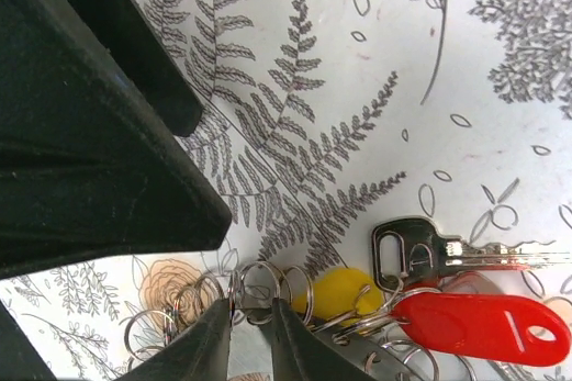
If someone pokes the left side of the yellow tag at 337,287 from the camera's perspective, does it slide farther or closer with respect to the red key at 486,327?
Closer

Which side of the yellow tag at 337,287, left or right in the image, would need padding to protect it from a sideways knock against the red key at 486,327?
Right

